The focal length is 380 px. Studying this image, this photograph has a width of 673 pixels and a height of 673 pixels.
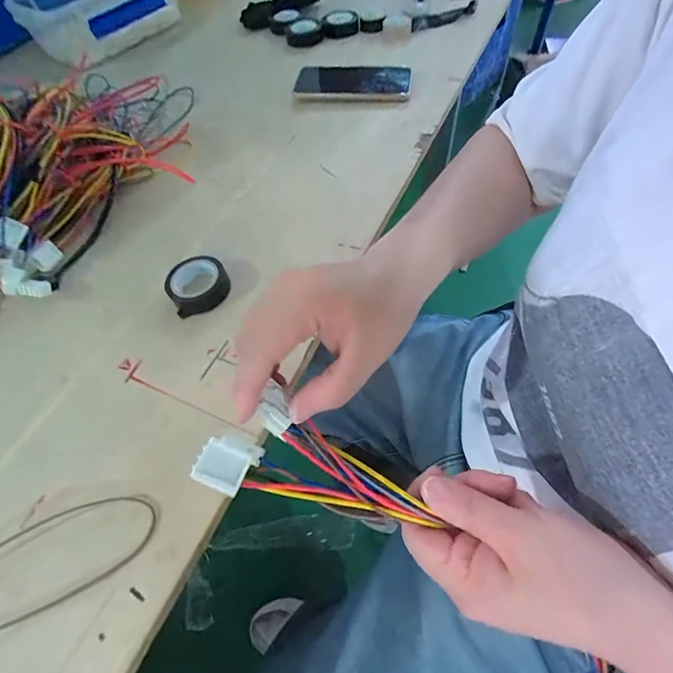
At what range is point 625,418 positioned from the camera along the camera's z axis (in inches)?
6.89

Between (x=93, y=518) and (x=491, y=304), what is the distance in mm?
459

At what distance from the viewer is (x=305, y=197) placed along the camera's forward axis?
1.437ft

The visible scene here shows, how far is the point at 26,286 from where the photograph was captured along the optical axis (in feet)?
1.156

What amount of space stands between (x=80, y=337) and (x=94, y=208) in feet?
0.559

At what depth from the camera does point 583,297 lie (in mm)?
201

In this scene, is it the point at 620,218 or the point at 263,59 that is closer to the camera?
the point at 620,218

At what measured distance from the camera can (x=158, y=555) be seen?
24.5cm

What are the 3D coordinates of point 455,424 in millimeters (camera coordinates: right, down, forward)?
(123, 91, 392)

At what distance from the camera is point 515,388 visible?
270 millimetres

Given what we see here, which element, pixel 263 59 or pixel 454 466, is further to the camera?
pixel 263 59

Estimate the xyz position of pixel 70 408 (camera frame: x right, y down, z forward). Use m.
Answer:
(-0.211, 0.057, 0.299)

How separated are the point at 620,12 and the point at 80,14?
73.7 centimetres

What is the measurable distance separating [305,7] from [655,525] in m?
0.881

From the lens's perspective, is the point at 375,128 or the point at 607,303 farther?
the point at 375,128

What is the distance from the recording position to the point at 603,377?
186 mm

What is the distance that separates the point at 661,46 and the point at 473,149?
0.453ft

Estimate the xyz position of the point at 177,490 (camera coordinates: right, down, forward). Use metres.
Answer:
(-0.111, 0.107, 0.264)

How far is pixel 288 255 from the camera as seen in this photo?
1.418 ft

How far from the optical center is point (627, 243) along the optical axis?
0.598 feet

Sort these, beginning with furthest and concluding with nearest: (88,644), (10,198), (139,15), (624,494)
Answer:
(139,15)
(10,198)
(88,644)
(624,494)

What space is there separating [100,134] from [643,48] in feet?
1.541

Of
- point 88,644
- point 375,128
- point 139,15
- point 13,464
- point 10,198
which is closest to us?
point 88,644
